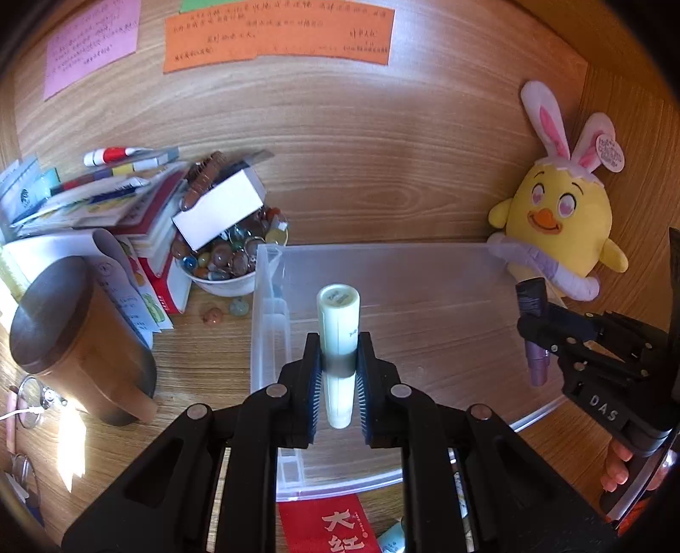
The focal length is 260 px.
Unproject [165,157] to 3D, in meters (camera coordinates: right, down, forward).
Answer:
(-0.157, -0.105, 0.178)

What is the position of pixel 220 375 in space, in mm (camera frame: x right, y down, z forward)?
(-99, 83, 188)

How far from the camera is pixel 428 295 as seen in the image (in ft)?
0.845

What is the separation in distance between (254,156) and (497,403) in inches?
12.96

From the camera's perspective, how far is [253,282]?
208 mm

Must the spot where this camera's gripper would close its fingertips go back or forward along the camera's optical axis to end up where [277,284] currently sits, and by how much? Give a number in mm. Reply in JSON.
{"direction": "forward", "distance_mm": 81}

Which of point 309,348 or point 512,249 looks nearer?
point 309,348

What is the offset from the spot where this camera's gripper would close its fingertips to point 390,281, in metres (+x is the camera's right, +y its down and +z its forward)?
(0.046, -0.028, 0.102)

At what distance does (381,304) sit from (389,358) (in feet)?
0.189

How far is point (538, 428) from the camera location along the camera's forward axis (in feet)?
0.525

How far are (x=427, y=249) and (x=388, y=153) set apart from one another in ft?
0.394

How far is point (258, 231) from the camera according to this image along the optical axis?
22.5 centimetres

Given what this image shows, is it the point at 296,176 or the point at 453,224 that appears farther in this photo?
the point at 453,224

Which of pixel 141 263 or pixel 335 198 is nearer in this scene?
pixel 141 263

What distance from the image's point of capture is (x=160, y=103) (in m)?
0.164

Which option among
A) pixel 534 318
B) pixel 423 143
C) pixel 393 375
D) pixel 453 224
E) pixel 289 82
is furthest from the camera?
pixel 453 224

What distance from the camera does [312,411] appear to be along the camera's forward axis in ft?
0.233

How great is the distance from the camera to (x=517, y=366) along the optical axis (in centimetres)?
20.9

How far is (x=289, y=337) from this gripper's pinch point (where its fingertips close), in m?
0.093

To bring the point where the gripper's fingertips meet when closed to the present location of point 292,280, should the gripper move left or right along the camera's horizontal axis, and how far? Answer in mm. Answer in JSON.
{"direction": "left", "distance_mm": 39}

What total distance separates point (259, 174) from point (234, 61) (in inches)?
4.82

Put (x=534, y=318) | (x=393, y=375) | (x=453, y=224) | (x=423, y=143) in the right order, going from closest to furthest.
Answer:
(x=393, y=375), (x=534, y=318), (x=423, y=143), (x=453, y=224)

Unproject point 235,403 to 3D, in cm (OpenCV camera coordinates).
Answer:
(-8.2, 10.0, 17.4)

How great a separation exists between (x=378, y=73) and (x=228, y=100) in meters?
0.142

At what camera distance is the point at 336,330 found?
0.101m

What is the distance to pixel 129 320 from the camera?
0.171 meters

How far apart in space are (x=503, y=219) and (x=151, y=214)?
0.404 meters
